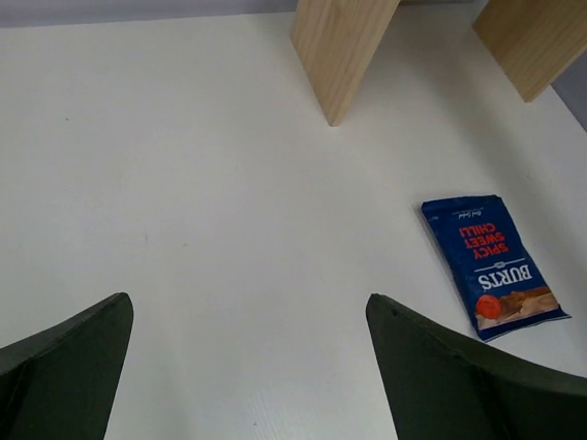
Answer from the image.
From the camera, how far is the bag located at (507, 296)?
Around 50.1 cm.

